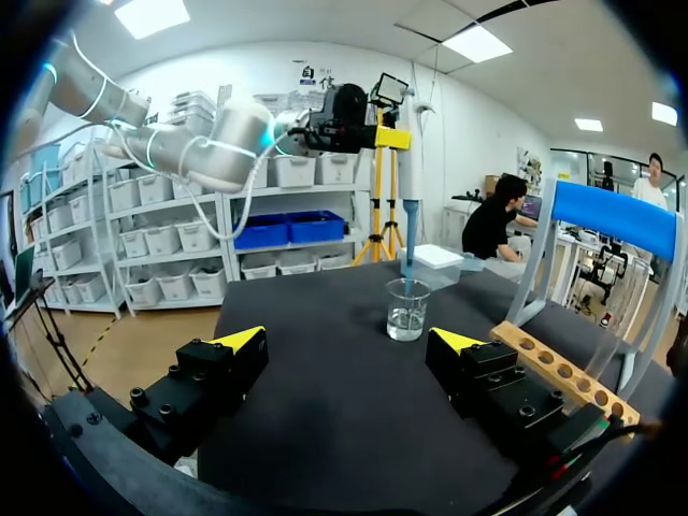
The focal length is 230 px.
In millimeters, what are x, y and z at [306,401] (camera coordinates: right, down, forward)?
(-48, 173, 217)

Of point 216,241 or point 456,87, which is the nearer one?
point 216,241

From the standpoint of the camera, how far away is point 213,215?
1.585m

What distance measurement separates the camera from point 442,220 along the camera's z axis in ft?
9.058

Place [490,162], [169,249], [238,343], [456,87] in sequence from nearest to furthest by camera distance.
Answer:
[238,343]
[169,249]
[456,87]
[490,162]

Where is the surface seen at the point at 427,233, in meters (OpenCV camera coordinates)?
(0.991, -0.219, 2.738)

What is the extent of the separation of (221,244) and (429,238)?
2.341m

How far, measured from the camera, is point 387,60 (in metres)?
1.925

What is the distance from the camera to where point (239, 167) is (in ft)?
1.063

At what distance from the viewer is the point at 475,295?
0.444m

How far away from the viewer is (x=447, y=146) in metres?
2.496

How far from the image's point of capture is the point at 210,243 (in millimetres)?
1503

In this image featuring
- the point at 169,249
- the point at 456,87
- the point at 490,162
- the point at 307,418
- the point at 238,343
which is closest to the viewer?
the point at 238,343

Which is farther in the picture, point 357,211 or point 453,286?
point 357,211

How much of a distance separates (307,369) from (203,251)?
63.01 inches

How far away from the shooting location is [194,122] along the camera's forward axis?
1176mm

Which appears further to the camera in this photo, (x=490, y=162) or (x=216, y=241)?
(x=490, y=162)

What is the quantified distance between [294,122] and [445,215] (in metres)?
2.595

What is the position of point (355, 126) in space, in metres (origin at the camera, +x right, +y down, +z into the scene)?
(0.009, -0.172, 0.279)

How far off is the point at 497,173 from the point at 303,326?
3.802m

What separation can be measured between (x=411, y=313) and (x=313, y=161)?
1.433 metres

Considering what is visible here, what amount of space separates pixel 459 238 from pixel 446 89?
6.816 feet

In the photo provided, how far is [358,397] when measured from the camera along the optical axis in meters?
0.226
